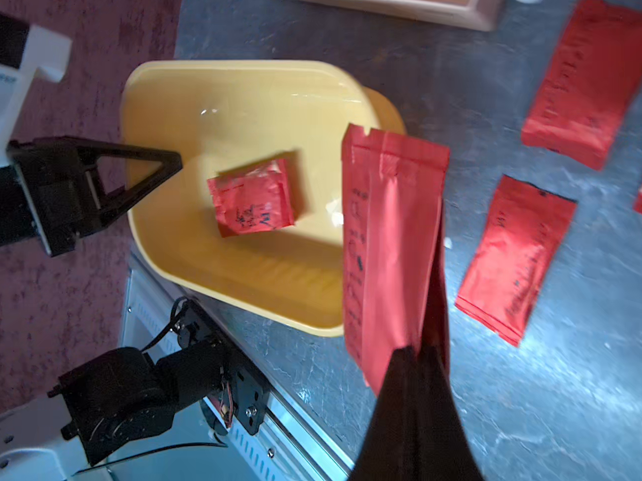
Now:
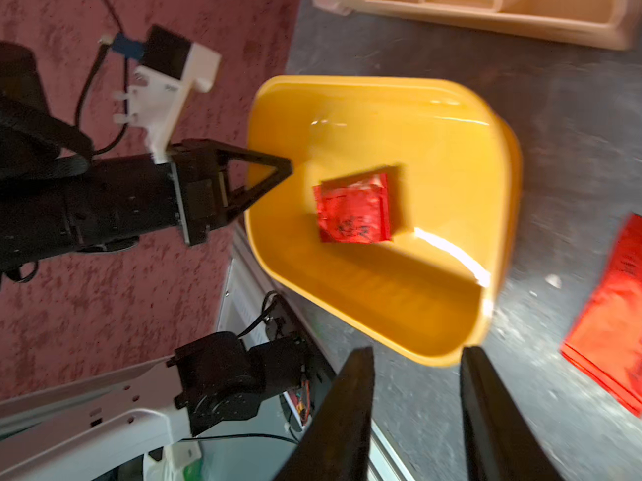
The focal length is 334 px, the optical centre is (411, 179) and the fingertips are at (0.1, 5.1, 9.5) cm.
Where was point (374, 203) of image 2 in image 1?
[274, 189]
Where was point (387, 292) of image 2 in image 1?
[295, 276]
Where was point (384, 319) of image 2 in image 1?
[296, 304]
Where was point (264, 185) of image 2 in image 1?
[149, 182]
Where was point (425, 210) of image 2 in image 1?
[324, 192]
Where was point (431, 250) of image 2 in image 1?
[333, 230]
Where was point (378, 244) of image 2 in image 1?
[281, 231]
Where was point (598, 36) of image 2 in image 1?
[465, 18]
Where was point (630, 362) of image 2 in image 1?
[507, 302]
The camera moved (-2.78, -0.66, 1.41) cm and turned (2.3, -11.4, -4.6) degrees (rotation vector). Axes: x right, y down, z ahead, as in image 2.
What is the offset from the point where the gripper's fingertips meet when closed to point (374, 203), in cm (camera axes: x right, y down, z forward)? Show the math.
Match in image 1: (274, 189)
Lens distortion: small
Without the rotation = (274, 189) rotated by (-2.3, 11.4, 4.6) degrees = (346, 194)
Shift in x = 346 − 374 = -28 px
Pixels from centre = 346 − 411 = -65 px
Depth = (focal length × move right − pixels from centre × move ahead) / shift = (334 × (-2.78) − (-65) × 1.41) / (-28) = (-928.52 − (-91.65)) / (-28) = -836.87 / (-28) = 29.9 cm
Right of the camera = (x − centre x) × depth / focal length = (374 − 411) × 29.9 / 334 = -3.3 cm
Down from the camera = (y − centre y) × depth / focal length = (203 − 179) × 29.9 / 334 = 2.1 cm
From the fingertips = (right, down, depth) − fingertips = (-3.3, 2.1, 29.9) − (0.1, 5.1, 9.5) = (-3.4, -3.0, 20.4) cm
Between the fingers? no
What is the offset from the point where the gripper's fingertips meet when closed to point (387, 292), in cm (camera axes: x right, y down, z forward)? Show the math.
Match in image 1: (295, 276)
Lens distortion: small
Without the rotation = (295, 276) rotated by (-2.3, 11.4, 4.6) degrees = (357, 279)
Shift in x = 357 − 387 = -30 px
Pixels from centre = 357 − 411 = -54 px
Depth = (focal length × move right − pixels from centre × move ahead) / shift = (334 × (-2.78) − (-54) × 1.41) / (-30) = (-928.52 − (-76.14)) / (-30) = -852.38 / (-30) = 28.4 cm
Right of the camera ≈ -2.0 cm
Down from the camera ≈ 8.9 cm
From the fingertips = (right, down, depth) − fingertips = (-2.0, 8.9, 28.4) − (0.1, 5.1, 9.5) = (-2.1, 3.8, 18.9) cm
Between the fingers? no
